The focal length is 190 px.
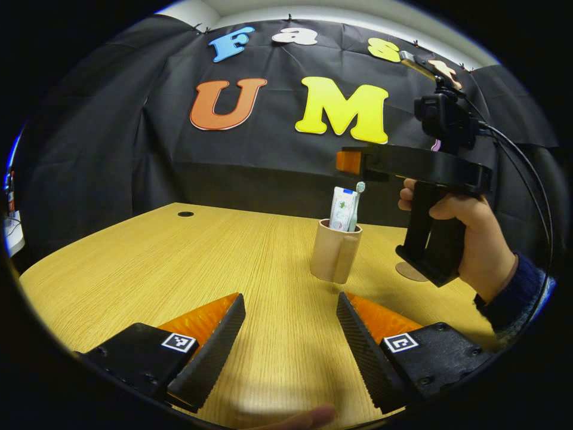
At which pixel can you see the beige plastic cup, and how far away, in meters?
(334, 258), 0.279 meters

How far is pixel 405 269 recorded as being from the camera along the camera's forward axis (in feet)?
1.110

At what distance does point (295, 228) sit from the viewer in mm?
562

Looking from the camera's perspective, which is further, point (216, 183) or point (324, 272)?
point (216, 183)

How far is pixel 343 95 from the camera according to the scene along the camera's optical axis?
0.559m

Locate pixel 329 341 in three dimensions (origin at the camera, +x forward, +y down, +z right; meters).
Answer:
(0.159, 0.155, 0.045)

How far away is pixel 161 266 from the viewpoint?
10.16 inches

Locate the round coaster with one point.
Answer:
(411, 272)

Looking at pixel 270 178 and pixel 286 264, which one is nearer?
pixel 286 264

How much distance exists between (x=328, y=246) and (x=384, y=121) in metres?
0.615

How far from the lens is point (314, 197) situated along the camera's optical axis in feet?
2.177

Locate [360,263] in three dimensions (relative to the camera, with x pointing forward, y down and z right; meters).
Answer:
(0.370, 0.115, 0.157)

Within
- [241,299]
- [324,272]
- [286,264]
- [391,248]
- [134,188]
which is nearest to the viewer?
[241,299]

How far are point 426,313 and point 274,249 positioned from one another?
325 millimetres

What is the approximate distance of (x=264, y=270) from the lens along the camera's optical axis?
30.5 centimetres

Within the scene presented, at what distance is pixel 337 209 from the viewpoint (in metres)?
0.321

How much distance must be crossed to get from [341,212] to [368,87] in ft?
2.138

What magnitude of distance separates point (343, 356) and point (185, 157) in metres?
0.774

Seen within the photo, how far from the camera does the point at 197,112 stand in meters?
0.590
